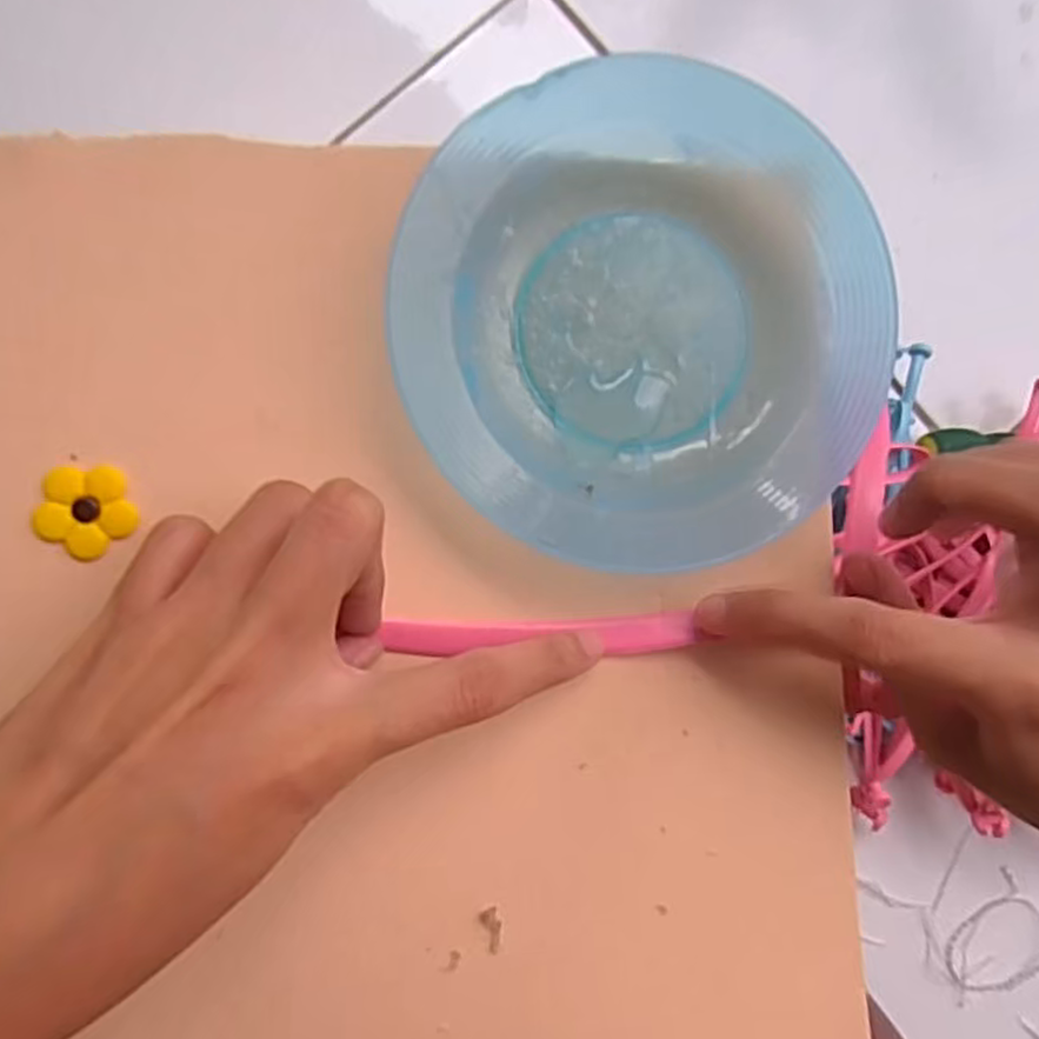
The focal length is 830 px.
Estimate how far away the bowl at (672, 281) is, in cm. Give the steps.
Opposite edges: (639, 52), (639, 575)
True size ≈ 14.0 cm
Size in pixels = 575 − 52 = 523 px
Depth = focal length × true size ÷ size in pixels = 830 × 14.0 ÷ 523 = 22.2 cm
